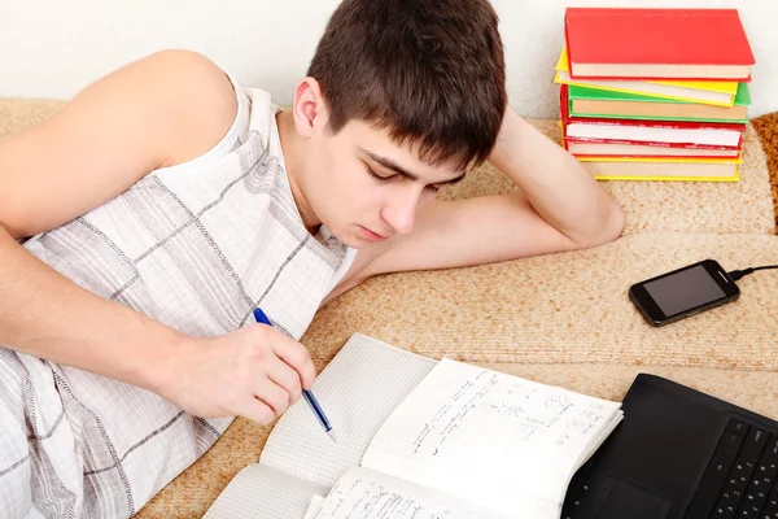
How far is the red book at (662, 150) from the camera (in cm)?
153.0
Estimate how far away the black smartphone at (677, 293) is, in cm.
133.6
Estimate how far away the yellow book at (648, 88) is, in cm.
144.4
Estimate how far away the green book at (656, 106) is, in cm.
146.6
